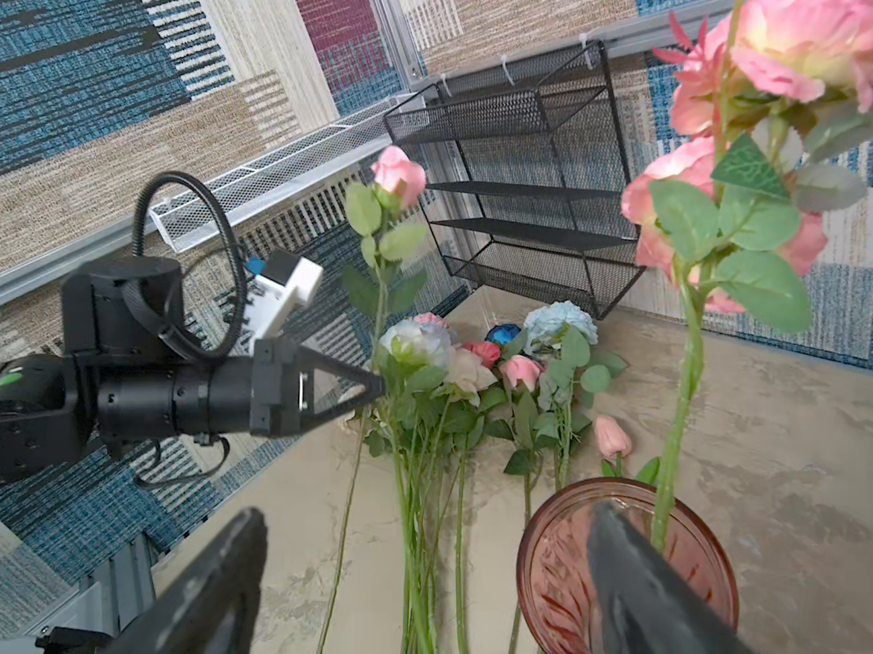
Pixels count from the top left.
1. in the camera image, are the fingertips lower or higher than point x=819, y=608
The fingertips are higher in the camera image.
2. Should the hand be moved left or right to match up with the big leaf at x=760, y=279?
The answer is right.
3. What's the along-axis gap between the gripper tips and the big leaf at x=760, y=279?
Around 8.7 cm to go.
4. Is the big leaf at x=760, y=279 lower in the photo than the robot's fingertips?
No.
